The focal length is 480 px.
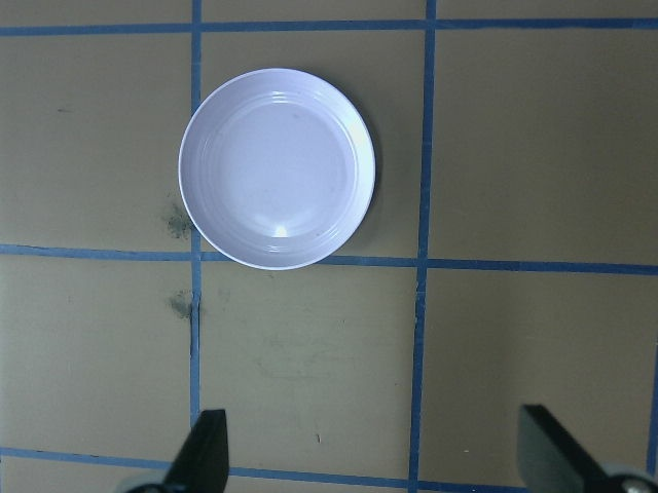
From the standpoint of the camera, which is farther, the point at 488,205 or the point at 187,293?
the point at 187,293

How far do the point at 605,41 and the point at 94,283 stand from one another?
589 mm

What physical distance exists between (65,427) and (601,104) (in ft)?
2.218

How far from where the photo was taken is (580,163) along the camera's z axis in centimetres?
47.1

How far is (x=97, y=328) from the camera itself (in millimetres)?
533

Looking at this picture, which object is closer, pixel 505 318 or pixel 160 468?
pixel 505 318

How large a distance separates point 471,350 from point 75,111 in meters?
0.497

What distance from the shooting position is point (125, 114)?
51.3 cm

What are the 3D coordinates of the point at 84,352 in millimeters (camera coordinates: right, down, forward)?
(-283, 124, 537)

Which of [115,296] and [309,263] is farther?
[115,296]

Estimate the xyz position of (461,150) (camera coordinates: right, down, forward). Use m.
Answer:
(0.128, -0.094, 0.481)

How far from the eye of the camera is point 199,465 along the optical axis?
11.6cm

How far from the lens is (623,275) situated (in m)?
0.474

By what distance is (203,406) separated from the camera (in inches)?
20.74

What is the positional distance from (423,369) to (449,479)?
122mm

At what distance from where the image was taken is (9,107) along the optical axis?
52.5 centimetres

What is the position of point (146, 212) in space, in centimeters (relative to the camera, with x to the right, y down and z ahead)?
(-20.5, -3.4, 51.8)

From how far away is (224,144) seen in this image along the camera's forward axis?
499 millimetres

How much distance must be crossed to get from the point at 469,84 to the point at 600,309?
263mm

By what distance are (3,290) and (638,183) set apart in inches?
27.24

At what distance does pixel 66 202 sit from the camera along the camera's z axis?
0.527 meters
